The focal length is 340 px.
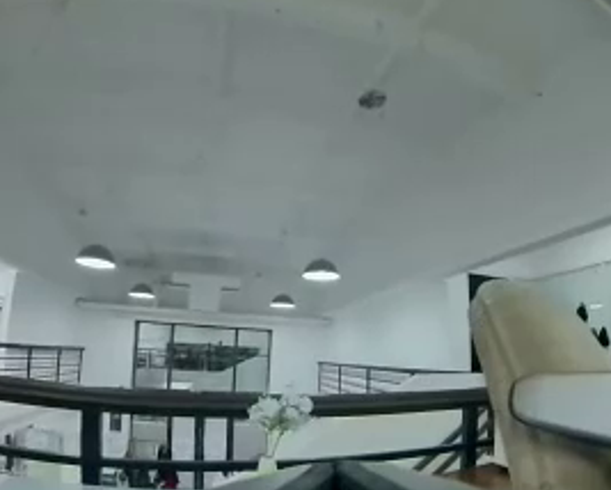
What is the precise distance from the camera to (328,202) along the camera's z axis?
453.2 centimetres

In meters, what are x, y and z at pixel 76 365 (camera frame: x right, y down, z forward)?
(-4.238, 2.105, 5.505)

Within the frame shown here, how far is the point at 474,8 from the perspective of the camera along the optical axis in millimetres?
2202

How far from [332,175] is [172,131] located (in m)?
1.840

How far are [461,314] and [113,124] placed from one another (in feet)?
14.943

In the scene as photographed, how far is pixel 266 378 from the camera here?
647.6 cm

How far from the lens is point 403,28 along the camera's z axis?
245.1 cm

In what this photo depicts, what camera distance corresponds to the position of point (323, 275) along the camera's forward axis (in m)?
4.526

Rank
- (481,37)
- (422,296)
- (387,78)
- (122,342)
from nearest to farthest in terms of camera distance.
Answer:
(481,37), (387,78), (422,296), (122,342)

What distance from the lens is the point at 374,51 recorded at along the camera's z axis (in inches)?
104.40

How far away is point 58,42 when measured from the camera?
239.3 cm

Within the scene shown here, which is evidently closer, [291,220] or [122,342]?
[291,220]

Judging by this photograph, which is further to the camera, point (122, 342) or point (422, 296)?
point (122, 342)

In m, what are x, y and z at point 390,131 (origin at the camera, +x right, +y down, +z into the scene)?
(0.853, -1.172, 3.436)

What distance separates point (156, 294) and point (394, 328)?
4287mm

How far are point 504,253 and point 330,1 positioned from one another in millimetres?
2543

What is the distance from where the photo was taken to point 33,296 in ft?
16.484

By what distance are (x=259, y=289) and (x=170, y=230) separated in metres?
2.108

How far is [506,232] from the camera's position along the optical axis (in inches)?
114.25

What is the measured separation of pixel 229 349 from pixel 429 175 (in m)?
4.728

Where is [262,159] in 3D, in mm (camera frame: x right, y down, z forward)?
(-488, -967, 3863)

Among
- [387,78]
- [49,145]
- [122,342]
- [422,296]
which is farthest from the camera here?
[122,342]

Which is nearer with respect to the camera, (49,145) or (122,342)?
(49,145)
